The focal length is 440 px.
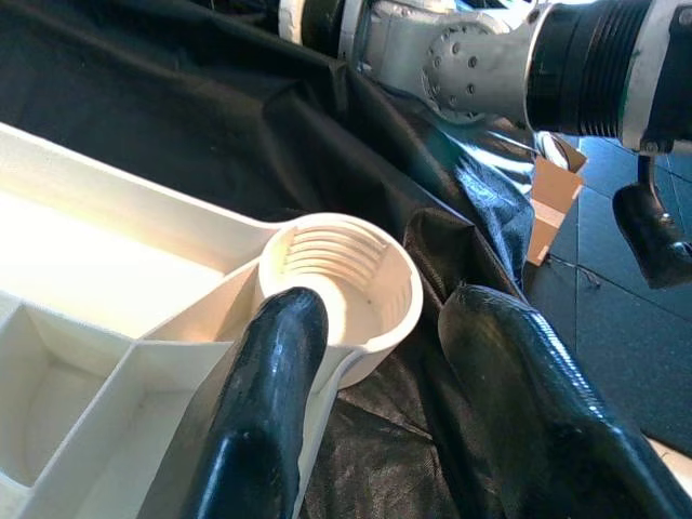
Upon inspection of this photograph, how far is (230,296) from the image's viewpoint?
5.47 inches

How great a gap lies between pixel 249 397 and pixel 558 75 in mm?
177

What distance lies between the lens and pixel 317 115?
20.2cm

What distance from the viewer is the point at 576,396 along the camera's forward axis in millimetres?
60

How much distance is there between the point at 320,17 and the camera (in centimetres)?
22.2

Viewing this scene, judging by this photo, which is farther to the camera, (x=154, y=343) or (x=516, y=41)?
(x=516, y=41)

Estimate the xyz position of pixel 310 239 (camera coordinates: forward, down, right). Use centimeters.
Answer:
(16.1, -0.7, -1.4)

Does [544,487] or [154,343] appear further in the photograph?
[154,343]

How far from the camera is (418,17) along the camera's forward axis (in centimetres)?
21.1

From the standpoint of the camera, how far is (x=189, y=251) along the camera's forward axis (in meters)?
0.166

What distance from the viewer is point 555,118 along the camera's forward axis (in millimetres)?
184

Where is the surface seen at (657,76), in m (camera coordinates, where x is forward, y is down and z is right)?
(0.150, -0.063, 0.106)

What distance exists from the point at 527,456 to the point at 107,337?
100 millimetres

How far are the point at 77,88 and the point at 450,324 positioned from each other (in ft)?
0.643

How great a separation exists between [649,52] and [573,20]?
0.111 feet

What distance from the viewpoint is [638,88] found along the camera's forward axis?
0.155 meters

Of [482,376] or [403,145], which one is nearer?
[482,376]
